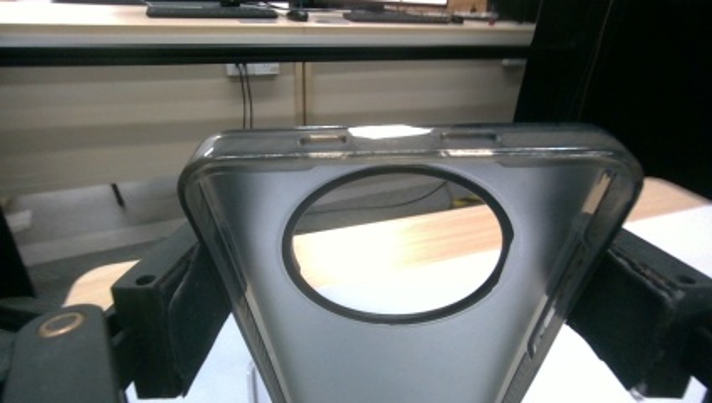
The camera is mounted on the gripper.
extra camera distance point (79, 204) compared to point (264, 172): 1.57 m
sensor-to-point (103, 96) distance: 1.10 m
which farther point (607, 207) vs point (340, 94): point (340, 94)
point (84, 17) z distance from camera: 1.09 m
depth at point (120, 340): 0.06 m
